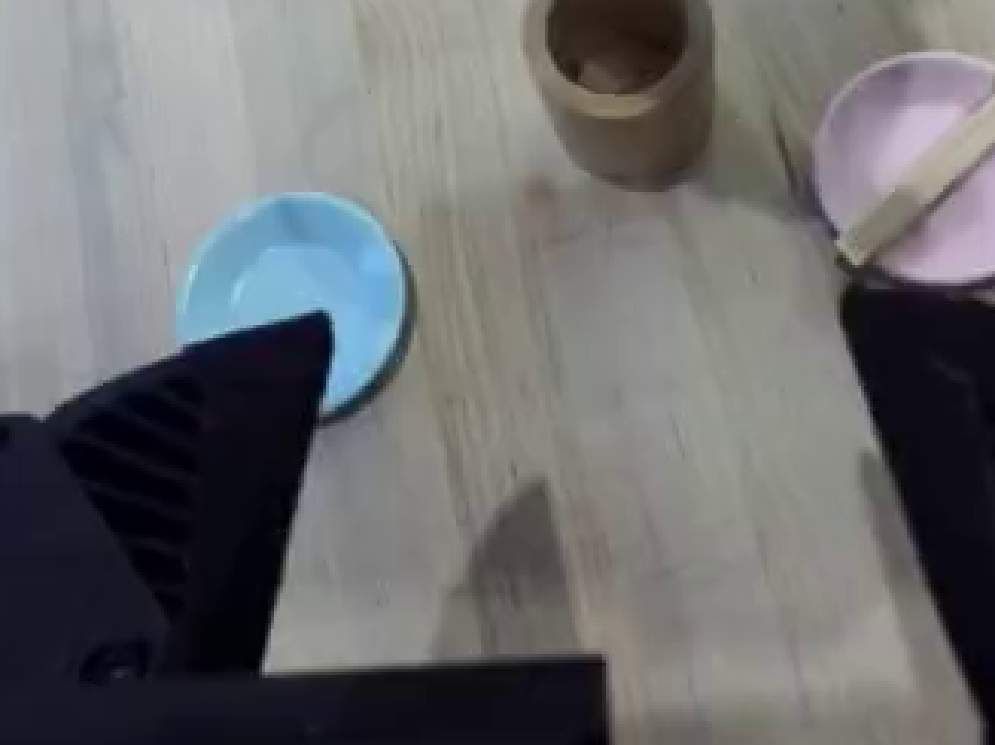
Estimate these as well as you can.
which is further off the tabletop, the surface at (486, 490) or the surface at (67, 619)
The surface at (67, 619).
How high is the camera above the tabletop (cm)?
~36 centimeters.
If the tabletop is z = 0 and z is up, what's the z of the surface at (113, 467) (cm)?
~25 centimeters.
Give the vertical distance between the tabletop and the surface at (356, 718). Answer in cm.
~28 centimeters.
